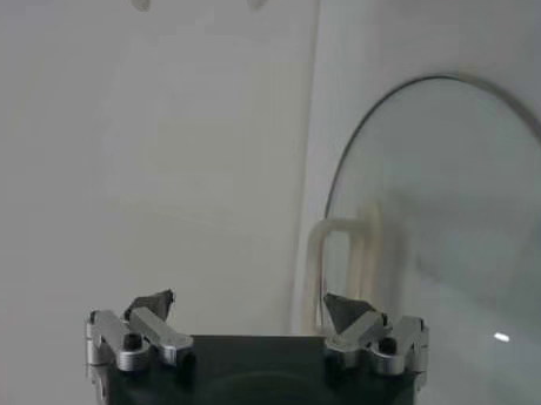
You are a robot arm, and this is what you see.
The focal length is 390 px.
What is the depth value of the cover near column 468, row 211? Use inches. Roughly 8.5 inches
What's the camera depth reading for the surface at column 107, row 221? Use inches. Roughly 18.1 inches
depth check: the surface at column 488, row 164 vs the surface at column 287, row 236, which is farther The surface at column 287, row 236
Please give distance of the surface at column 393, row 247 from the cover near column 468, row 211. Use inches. Roughly 3.0 inches
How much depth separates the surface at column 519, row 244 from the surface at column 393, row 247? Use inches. Roughly 4.0 inches
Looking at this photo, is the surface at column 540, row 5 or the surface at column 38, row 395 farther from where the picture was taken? The surface at column 38, row 395
